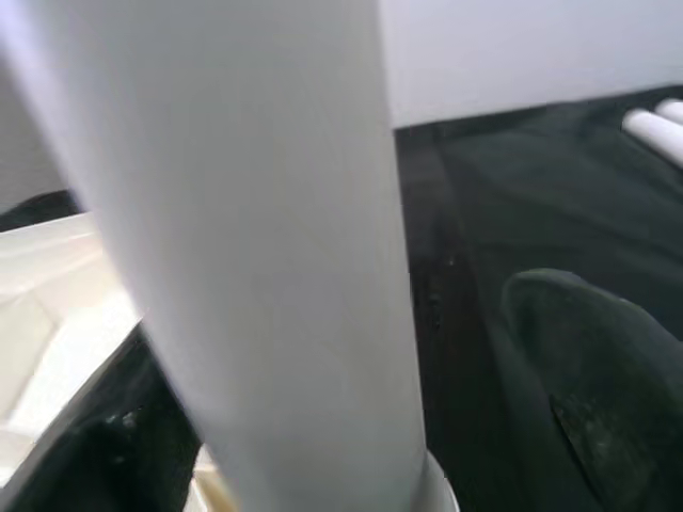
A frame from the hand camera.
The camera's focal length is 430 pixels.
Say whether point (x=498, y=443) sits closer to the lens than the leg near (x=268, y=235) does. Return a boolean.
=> false
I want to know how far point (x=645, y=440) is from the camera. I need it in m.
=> ~0.061 m
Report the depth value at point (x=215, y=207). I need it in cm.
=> ~4.9 cm
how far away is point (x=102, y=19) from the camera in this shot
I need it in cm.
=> ~4.1 cm
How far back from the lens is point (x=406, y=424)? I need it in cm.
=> ~7.0 cm
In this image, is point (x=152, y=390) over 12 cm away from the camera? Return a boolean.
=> false
